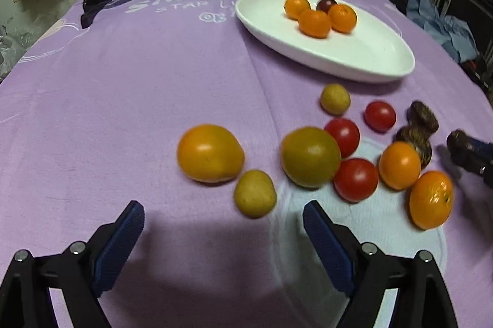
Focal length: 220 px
**Question:** I'd like the distance from the camera to the smaller smooth orange fruit at (x=294, y=5). Reply in plain English.
**Answer:** In camera coordinates, the smaller smooth orange fruit at (x=294, y=5) has a depth of 0.26 m.

**Question:** How far back from the lens is the purple cloth? Reply in plain English.
**Answer:** From the viewpoint of this photo, the purple cloth is 0.17 m away.

**Question:** How far is the pale yellow fruit at (x=256, y=196) from where the picture was taken? Reply in plain English.
**Answer:** The distance from the camera to the pale yellow fruit at (x=256, y=196) is 0.12 m.

**Question:** Depth to the round white ceramic plate, please. Reply in plain English.
**Answer:** Along the camera's viewing axis, the round white ceramic plate is 0.24 m out.

